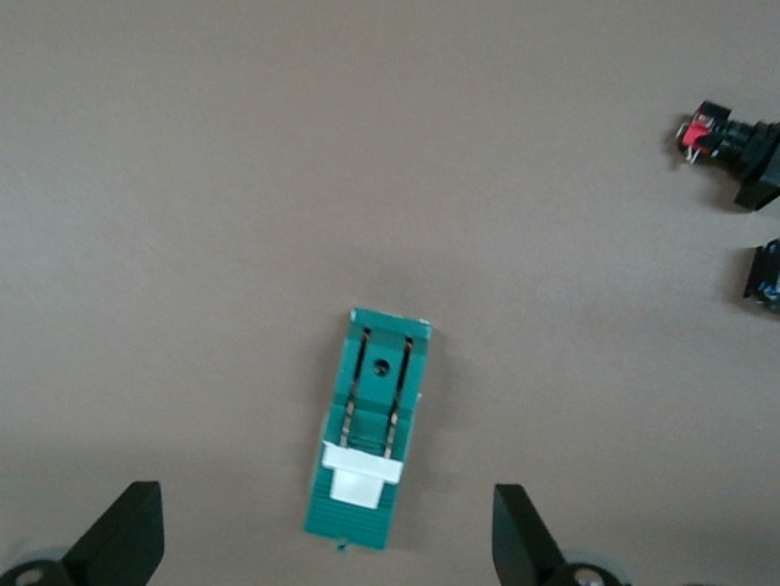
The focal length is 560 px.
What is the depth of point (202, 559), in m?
0.312
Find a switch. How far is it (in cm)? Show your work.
Pixel: (373, 435)
Opposite edges: (325, 422), (409, 440)
Size in pixels = sqrt((409 - 325)**2 + (440 - 422)**2) = 86 px
True size ~ 4.3 cm
Depth = focal length * true size / size in pixels = 560 * 4.3 / 86 = 28.0 cm
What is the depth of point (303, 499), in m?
0.315
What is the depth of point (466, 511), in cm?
31.3
